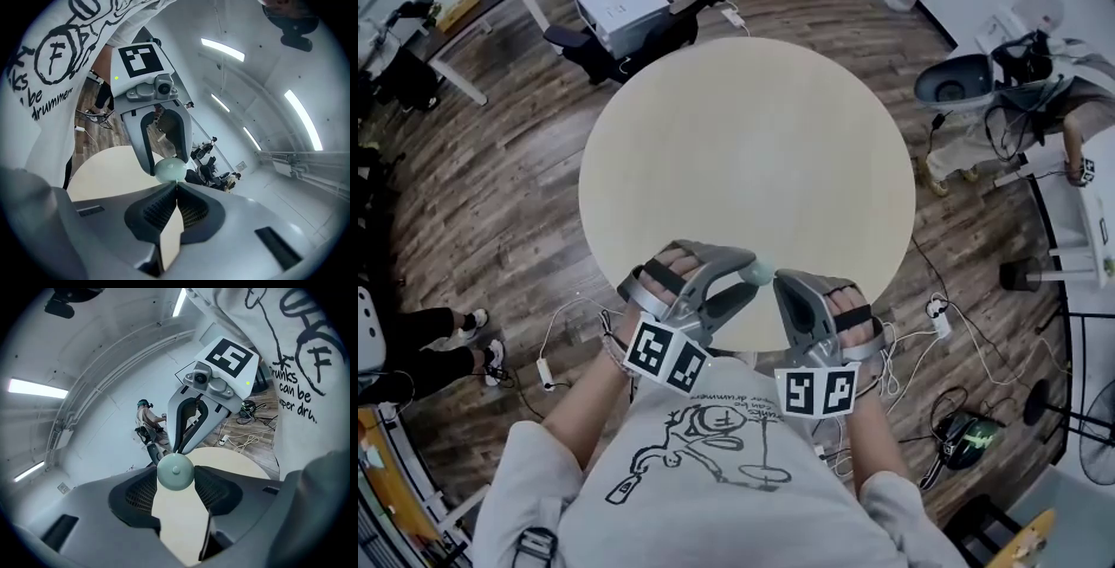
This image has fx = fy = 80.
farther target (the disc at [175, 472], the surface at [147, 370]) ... the surface at [147, 370]
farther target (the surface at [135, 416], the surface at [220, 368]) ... the surface at [135, 416]
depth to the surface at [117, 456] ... 2.46 meters
